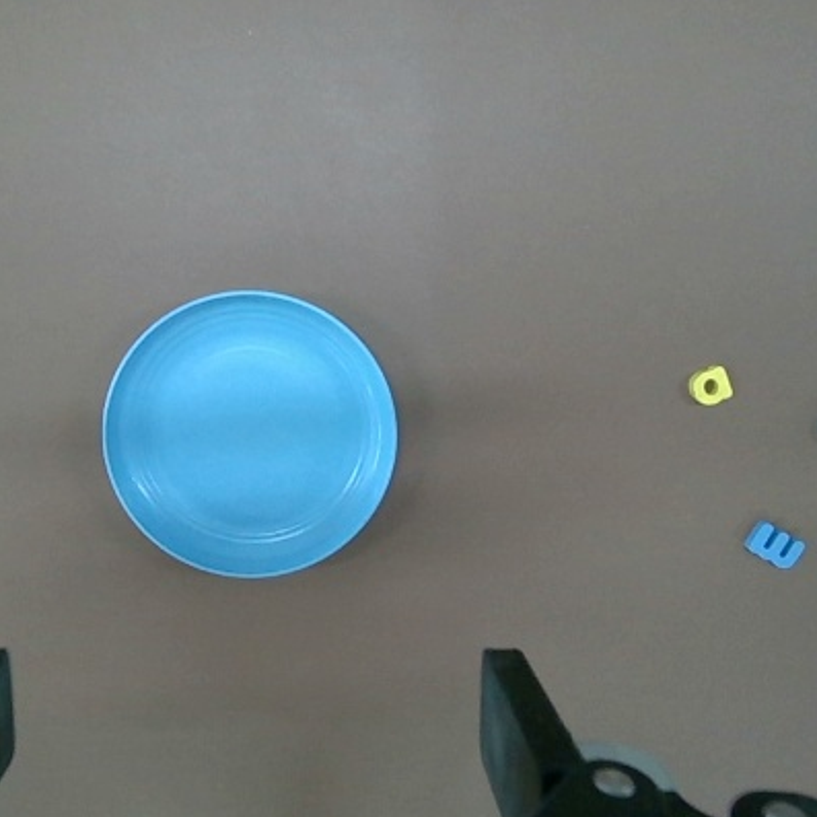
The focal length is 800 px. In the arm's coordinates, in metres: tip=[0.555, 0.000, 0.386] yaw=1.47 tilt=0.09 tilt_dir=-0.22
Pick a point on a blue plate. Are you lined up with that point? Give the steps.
Blue plate: pixel (247, 406)
Where the gripper would land: (289, 356)
Gap right in the picture ≈ -0.029 m
Gap up in the picture ≈ -0.034 m
Picture right, in the arm's axes = (cos(yaw), sin(yaw)) = (cos(1.47), sin(1.47)) = (0.101, 0.995)
Picture up, in the arm's axes = (-sin(yaw), cos(yaw)) = (-0.995, 0.101)
Move = gap right × picture right + gap up × picture up = -0.029 × (0.101, 0.995) + (-0.034) × (-0.995, 0.101) = (0.031, -0.032) m
New position = tip + move = (0.555, 0.000) + (0.031, -0.032) = (0.586, -0.032) m
Length of the move = √(0.031² + (-0.032)²) = 0.045 m
Lined up (within 0.02 m)? 0.045 ≥ 0.02, so no
